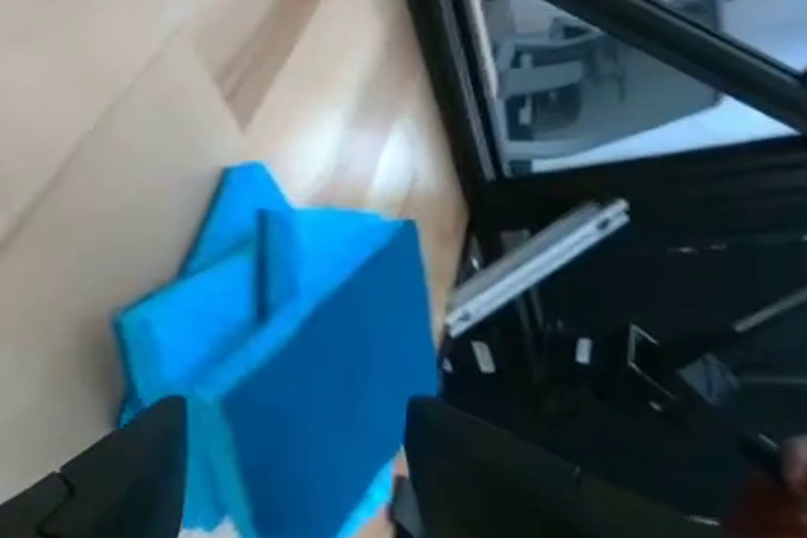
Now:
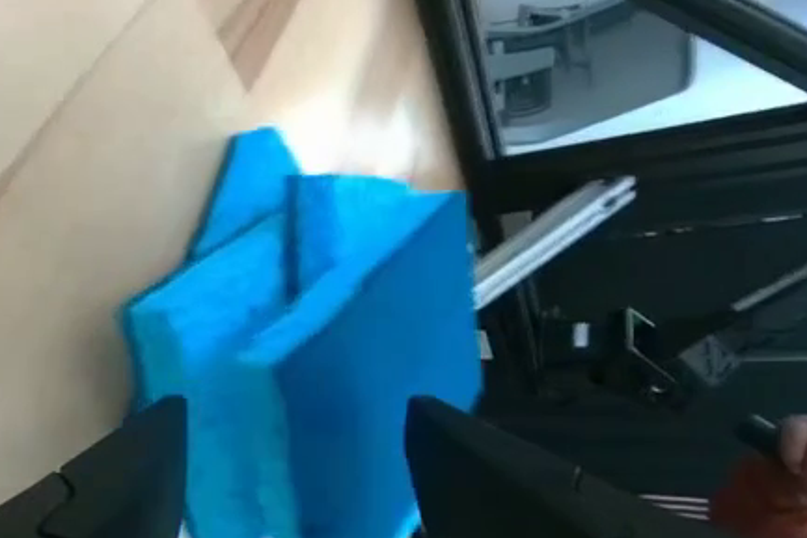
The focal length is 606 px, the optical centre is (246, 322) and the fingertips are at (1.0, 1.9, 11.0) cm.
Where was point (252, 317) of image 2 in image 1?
[228, 330]
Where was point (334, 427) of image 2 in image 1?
[290, 433]
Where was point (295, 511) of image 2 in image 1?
[251, 504]
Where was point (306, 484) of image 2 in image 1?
[263, 482]
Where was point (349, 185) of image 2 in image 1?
[314, 218]
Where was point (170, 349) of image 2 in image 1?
[155, 353]
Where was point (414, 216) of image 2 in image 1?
[369, 247]
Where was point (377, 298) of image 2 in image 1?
[330, 321]
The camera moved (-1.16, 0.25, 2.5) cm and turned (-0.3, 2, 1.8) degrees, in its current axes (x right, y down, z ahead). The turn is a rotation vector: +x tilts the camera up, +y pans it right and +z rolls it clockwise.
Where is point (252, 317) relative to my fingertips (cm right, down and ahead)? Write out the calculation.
In image 1: (228, 330)
Lens distortion: small
With the camera's turn undone = (228, 330) rotated by (0.3, -2, -1.8) degrees = (207, 328)
Disparity in x = 207 - 252 = -45 px
Pixels from centre = 207 - 246 = -39 px
Depth = (focal length * move right - pixels from centre * move ahead) / disparity = (606 * (-1.16) - (-39) * 2.5) / (-45) = (-702.96 - (-97.5)) / (-45) = -605.46 / (-45) = 13.5 cm
Right of the camera = (x - centre x) * depth / focal length = (252 - 246) * 13.5 / 606 = 0.1 cm
Down from the camera = (y - centre y) * depth / focal length = (317 - 322) * 13.5 / 606 = -0.1 cm
Offset = (right, down, depth) - fingertips = (0.1, -0.1, 13.5) - (1.0, 1.9, 11.0) = (-0.9, -2.0, 2.5) cm
Would closing now pinch that exact spot? no
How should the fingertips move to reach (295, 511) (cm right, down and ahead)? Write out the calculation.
In image 1: (251, 504)
Lens distortion: small
With the camera's turn undone = (251, 504) rotated by (0.3, -2, -1.8) degrees = (236, 501)
Disparity in x = 236 - 295 = -59 px
Pixels from centre = 236 - 246 = -10 px
Depth = (focal length * move right - pixels from centre * move ahead) / disparity = (606 * (-1.16) - (-10) * 2.5) / (-59) = (-702.96 - (-25)) / (-59) = -677.96 / (-59) = 11.5 cm
Right of the camera = (x - centre x) * depth / focal length = (295 - 246) * 11.5 / 606 = 0.9 cm
Down from the camera = (y - centre y) * depth / focal length = (511 - 322) * 11.5 / 606 = 3.6 cm
Offset = (right, down, depth) - fingertips = (0.9, 3.6, 11.5) - (1.0, 1.9, 11.0) = (-0.1, 1.7, 0.5) cm
Would closing now pinch that exact spot? maybe
